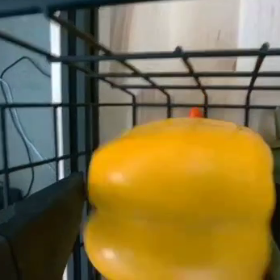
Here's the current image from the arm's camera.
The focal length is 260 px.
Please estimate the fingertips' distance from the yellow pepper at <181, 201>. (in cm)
about 2.4 cm
